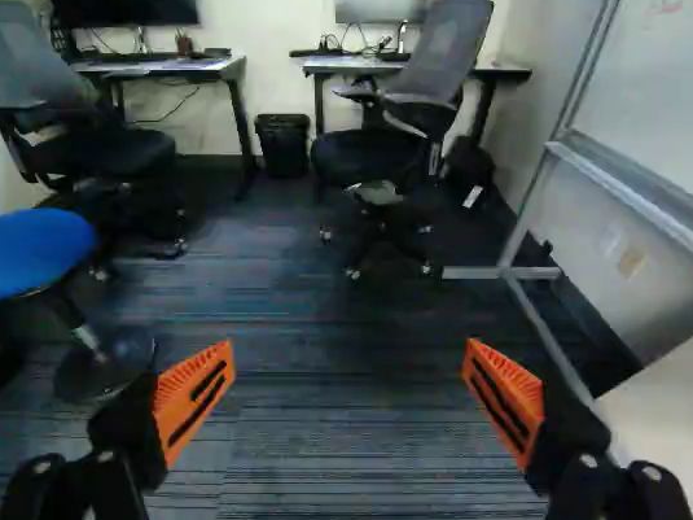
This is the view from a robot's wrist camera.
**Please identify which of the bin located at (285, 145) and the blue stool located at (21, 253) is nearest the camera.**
That's the blue stool.

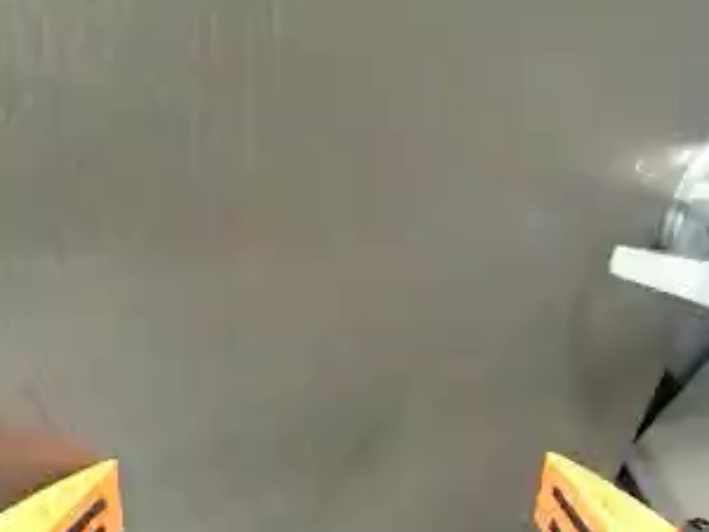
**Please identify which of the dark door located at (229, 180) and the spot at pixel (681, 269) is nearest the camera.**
That's the dark door located at (229, 180).

